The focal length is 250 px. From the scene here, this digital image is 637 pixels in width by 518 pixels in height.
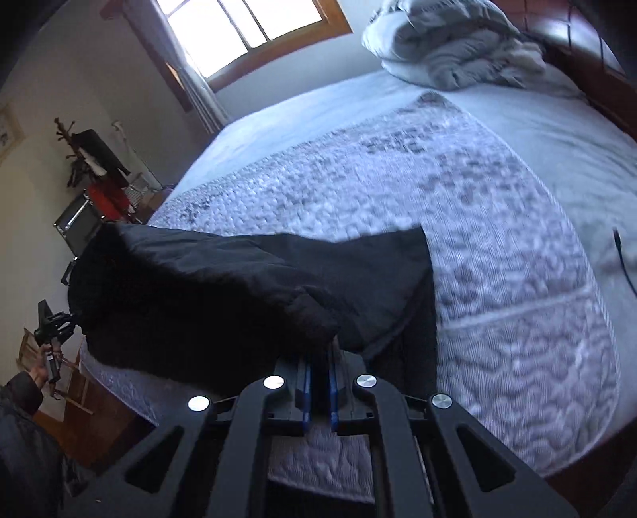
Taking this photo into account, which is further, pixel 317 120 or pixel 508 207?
pixel 317 120

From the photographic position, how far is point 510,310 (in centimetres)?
18.2

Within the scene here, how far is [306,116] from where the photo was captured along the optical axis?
895 millimetres

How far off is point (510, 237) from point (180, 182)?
1369mm

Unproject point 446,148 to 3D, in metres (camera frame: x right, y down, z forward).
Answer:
(0.242, -0.233, 0.374)

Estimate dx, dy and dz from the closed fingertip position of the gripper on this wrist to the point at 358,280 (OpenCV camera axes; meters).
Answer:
(0.040, -0.027, 0.118)

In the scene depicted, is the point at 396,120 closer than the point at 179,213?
Yes

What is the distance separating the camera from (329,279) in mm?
255

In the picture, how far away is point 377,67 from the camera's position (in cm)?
137.3

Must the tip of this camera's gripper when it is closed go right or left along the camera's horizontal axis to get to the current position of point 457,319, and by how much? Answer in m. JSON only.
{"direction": "right", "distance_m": 0.134}

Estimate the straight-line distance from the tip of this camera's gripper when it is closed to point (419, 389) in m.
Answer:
0.110

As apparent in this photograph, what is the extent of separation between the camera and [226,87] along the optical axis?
62.05 inches

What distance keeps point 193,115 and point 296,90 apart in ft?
3.440

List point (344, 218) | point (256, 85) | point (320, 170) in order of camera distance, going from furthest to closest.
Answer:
point (256, 85)
point (320, 170)
point (344, 218)

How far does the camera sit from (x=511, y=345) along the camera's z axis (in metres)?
0.165

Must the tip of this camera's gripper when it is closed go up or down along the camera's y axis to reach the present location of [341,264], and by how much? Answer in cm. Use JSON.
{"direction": "up", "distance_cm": 4.4}

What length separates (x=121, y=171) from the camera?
1.483 m

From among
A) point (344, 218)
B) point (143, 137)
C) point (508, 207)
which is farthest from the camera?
point (143, 137)

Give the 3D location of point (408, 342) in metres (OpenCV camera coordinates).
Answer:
(0.078, 0.062, 0.197)

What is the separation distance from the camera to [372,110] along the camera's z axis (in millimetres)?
654

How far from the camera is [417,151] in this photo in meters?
0.405

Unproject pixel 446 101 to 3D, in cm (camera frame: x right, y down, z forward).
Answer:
(33.8, -44.7, 46.3)

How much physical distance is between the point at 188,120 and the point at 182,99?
24.5cm

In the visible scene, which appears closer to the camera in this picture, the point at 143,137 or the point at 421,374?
the point at 421,374

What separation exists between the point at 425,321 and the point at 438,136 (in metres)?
0.412

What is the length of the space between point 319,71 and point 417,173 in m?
1.813

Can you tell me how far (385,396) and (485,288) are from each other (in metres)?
0.203
